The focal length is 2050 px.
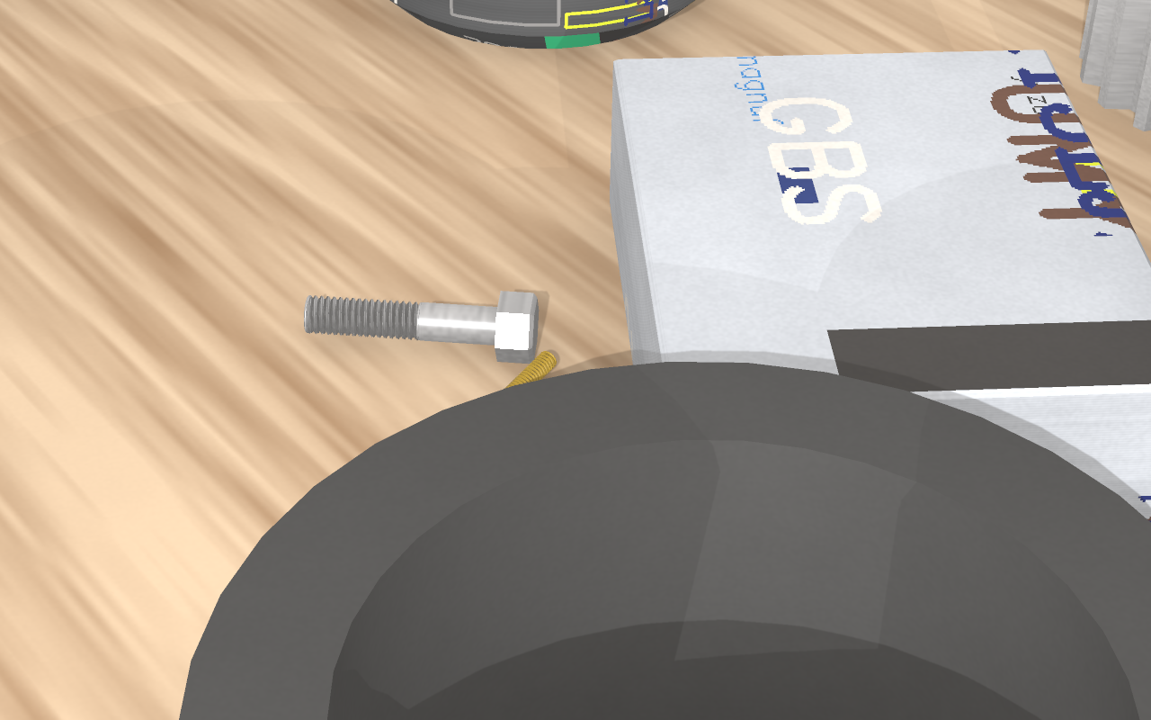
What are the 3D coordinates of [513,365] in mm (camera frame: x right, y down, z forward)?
(-9, 1, 310)

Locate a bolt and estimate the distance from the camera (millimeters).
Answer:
[434,322], 307 millimeters

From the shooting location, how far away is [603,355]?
0.312 meters

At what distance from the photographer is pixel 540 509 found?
0.222m

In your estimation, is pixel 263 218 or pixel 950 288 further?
pixel 263 218

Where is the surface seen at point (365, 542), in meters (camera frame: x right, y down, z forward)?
(-0.021, 0.019, 0.209)

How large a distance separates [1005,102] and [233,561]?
0.137 metres

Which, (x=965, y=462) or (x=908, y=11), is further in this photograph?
(x=908, y=11)

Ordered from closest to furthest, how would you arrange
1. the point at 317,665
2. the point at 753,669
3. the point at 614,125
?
the point at 317,665
the point at 753,669
the point at 614,125

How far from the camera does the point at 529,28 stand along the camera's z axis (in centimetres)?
37.6

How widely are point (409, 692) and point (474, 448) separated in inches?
1.07

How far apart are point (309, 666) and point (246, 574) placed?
0.015 m

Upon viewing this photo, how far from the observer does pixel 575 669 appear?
0.788 feet

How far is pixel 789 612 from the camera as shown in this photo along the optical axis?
237mm

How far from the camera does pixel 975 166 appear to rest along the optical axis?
0.992ft

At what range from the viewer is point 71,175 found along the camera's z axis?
0.349m

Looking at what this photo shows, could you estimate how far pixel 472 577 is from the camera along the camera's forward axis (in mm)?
221
